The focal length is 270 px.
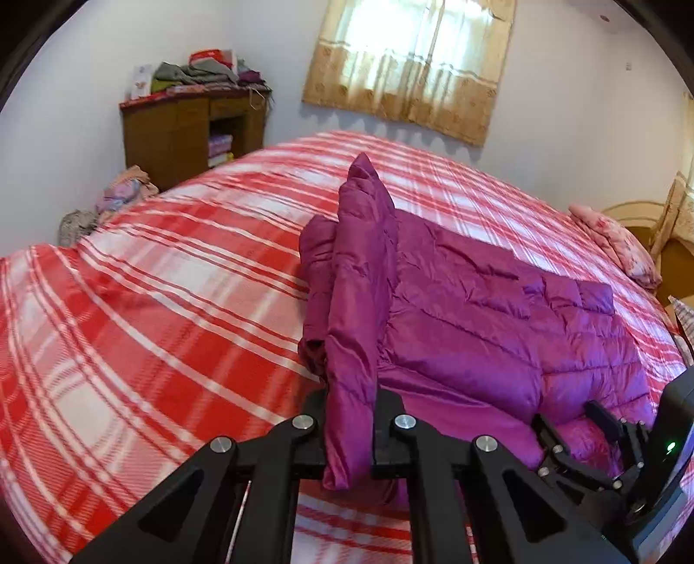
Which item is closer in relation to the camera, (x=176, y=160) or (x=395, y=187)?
(x=395, y=187)

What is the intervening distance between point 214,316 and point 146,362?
6.9cm

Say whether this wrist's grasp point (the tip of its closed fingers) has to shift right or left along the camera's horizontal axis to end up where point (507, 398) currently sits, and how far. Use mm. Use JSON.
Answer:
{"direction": "right", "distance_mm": 109}

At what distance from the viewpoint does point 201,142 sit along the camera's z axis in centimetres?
127.0

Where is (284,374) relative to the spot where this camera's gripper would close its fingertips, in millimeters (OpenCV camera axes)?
(-44, 18, 47)

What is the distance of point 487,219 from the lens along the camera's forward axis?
1.721 feet

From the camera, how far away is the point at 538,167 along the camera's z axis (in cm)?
162.5

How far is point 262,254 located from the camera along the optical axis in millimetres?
265

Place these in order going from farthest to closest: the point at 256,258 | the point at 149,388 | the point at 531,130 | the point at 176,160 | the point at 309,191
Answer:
the point at 531,130, the point at 176,160, the point at 309,191, the point at 256,258, the point at 149,388

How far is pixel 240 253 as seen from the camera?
25.9 centimetres

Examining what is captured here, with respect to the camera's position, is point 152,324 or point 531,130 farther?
point 531,130

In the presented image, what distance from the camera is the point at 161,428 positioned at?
127mm

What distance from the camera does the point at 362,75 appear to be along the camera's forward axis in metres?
1.51

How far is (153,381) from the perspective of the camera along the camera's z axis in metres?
0.15

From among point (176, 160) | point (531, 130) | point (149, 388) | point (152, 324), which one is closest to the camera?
point (149, 388)

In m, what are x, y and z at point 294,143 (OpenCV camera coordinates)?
(-0.170, -0.485, 0.722)

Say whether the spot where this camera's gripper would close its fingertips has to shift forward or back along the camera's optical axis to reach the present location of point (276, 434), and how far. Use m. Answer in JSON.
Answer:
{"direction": "back", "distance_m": 0.061}

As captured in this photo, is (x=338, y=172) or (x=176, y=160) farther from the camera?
(x=176, y=160)

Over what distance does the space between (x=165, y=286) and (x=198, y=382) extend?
0.356ft

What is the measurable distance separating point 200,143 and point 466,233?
164.3cm

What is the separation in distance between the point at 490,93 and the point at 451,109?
37.0cm

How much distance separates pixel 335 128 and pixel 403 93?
0.65 metres

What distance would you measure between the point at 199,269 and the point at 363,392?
0.22 meters

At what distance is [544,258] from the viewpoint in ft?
1.49

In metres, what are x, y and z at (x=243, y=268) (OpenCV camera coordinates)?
(-0.102, -0.030, 0.244)

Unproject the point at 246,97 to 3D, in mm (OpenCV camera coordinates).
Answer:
(-763, -1494, 1460)

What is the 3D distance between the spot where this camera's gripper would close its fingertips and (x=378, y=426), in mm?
55
